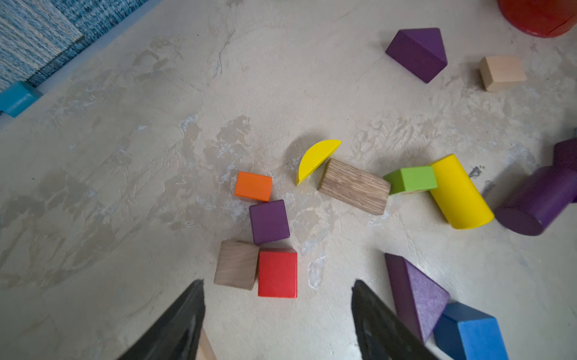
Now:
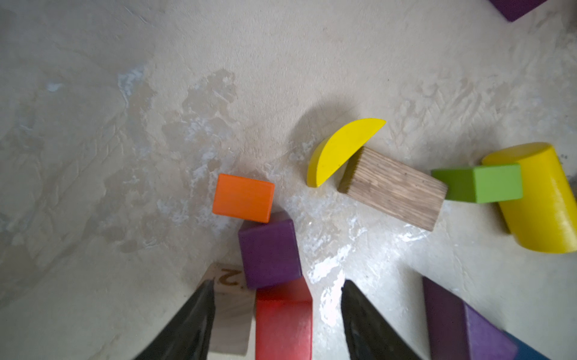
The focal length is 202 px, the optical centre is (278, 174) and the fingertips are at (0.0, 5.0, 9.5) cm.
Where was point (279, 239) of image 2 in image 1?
[275, 211]
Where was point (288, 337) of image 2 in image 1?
[280, 275]
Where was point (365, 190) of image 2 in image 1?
[333, 186]
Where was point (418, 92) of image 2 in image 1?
[369, 126]
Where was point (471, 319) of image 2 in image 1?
[414, 274]
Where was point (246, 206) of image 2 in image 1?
[255, 190]
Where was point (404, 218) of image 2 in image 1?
[362, 205]
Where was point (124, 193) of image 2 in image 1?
[176, 190]
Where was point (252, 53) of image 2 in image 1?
[260, 106]
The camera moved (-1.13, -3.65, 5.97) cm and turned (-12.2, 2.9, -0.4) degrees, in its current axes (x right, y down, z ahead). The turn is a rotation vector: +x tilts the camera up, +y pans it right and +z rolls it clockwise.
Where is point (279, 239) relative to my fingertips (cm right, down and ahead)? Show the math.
Match in image 1: (275, 211)
Lens distortion: small
Corrected for the turn = (275, 211) rotated by (12.2, -2.9, 0.4) degrees = (265, 168)
Shift in y = 168 − 239 = -71 px
Pixels from centre = 168 − 174 = -6 px
Depth = (focal length × move down − pixels from centre × move ahead) ÷ shift = (202 × (-3.65) − (-6) × 5.97) ÷ (-71) = (-737.3 − (-35.82)) ÷ (-71) = -701.48 ÷ (-71) = 9.9 cm
Right of the camera ≈ 0.0 cm
Down from the camera ≈ 3.0 cm
From the fingertips = (right, down, depth) − fingertips = (0.0, 3.0, 9.9) − (0.0, 5.0, 9.5) = (0.0, -2.0, 0.4) cm
Between the fingers? maybe
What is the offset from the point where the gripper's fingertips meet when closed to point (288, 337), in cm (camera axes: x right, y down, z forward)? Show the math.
Match in image 1: (280, 275)
Lens distortion: small
Corrected for the turn = (280, 275) rotated by (12.2, -2.9, 0.4) degrees = (269, 226)
Shift in y = 226 − 337 = -111 px
Pixels from centre = 226 − 174 = 52 px
Depth = (focal length × move down − pixels from centre × move ahead) ÷ shift = (202 × (-3.65) − 52 × 5.97) ÷ (-111) = (-737.3 − 310.44) ÷ (-111) = -1047.74 ÷ (-111) = 9.4 cm
Right of the camera ≈ 0.5 cm
Down from the camera ≈ 7.2 cm
From the fingertips = (right, down, depth) − fingertips = (0.5, 7.2, 9.4) − (0.0, 5.0, 9.5) = (0.5, 2.2, -0.1) cm
Between the fingers? no
